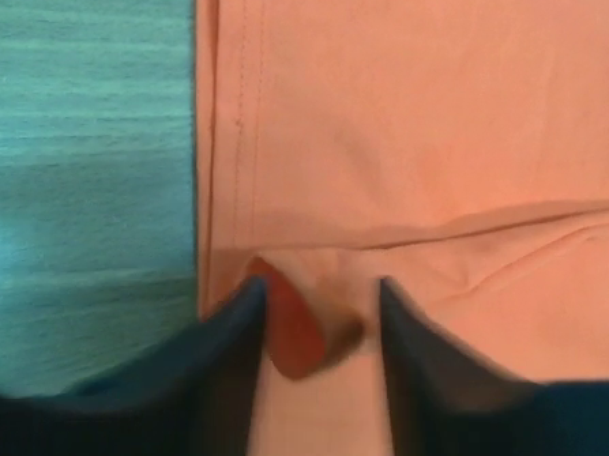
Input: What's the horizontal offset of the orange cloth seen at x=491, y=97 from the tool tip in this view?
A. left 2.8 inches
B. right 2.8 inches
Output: B.
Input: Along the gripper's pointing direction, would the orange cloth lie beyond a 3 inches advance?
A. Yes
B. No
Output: A.
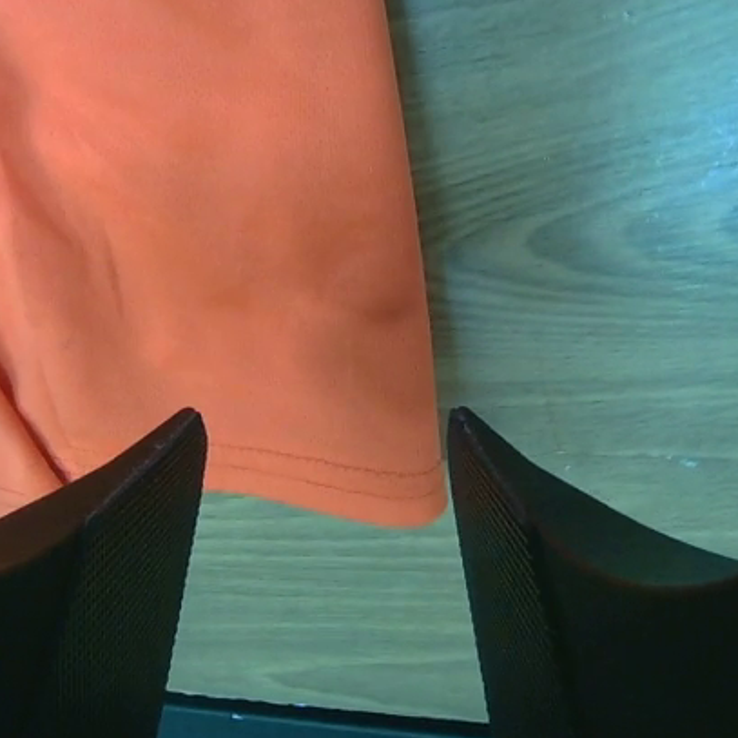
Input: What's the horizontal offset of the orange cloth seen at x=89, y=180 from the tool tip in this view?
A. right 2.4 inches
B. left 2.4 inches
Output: B.
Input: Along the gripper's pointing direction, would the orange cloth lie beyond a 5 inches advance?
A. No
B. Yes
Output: A.
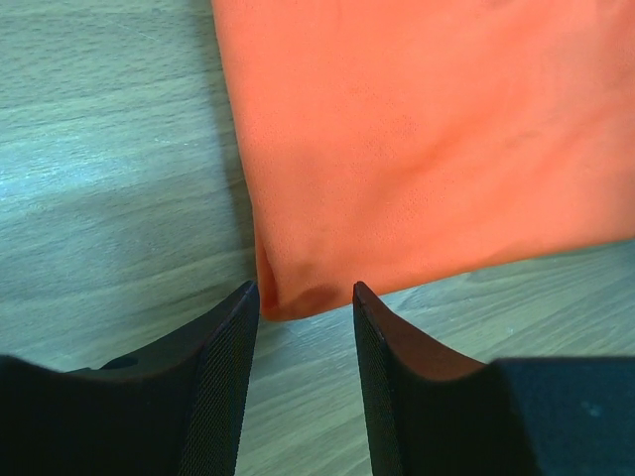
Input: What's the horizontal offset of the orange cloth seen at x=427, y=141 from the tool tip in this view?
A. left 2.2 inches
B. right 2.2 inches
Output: B.
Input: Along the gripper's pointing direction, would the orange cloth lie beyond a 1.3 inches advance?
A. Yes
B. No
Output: A.
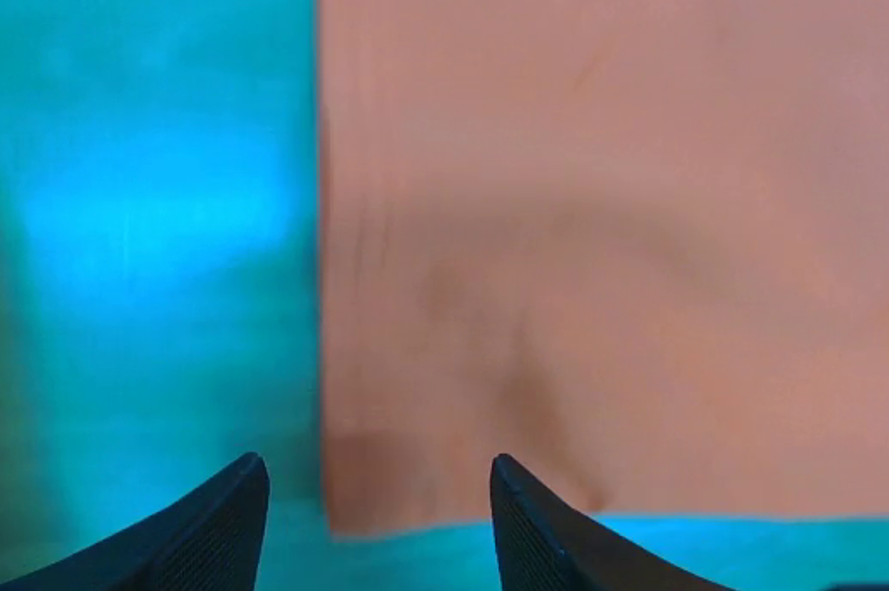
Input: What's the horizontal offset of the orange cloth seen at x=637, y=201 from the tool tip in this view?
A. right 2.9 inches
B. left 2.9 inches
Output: A.
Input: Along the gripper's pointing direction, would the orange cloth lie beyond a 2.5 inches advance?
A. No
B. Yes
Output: B.
